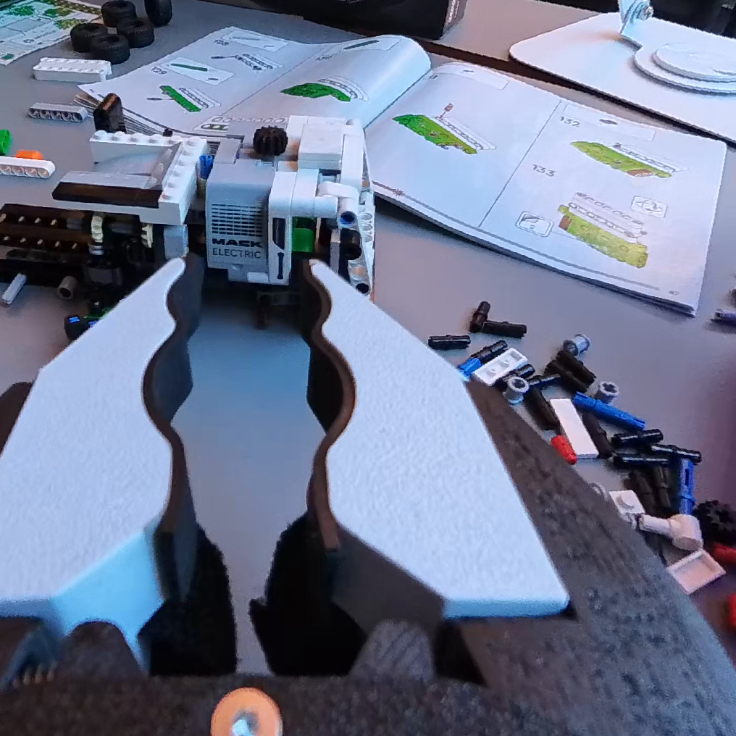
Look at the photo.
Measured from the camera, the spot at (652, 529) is 204 millimetres away.
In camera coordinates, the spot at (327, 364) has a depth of 102 millimetres.
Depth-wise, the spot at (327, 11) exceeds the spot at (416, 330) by 237 millimetres.
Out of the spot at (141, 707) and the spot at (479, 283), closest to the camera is the spot at (141, 707).
